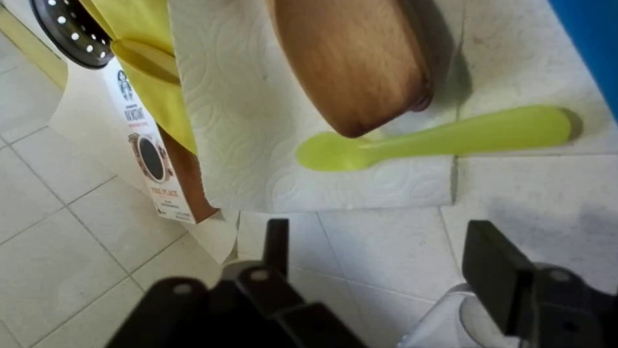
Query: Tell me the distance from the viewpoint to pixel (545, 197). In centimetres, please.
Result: 22.2cm
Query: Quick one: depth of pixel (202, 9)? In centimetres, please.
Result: 26.5cm
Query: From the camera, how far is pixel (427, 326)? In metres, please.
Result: 0.262m
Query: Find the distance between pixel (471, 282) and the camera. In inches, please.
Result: 6.3in
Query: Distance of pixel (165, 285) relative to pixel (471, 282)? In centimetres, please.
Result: 10.1cm
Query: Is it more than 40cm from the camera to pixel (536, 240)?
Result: no
